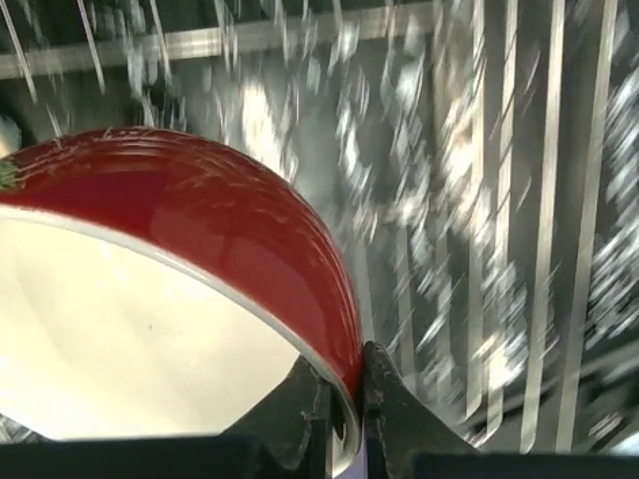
deeper object, point (25,331) vs point (312,319): Point (25,331).
sensor-to-point (201,91) distance: 30.3 centimeters.
point (312,319) to point (394,60) straight line: 25.9 centimeters.
point (449,403)/point (562,158) closer to camera: Point (449,403).
point (394,60) distance from lens: 32.4 centimeters.
point (160,156) distance to camera: 10.8 centimeters.
distance between point (25,331) and point (562,158): 35.2 centimeters.
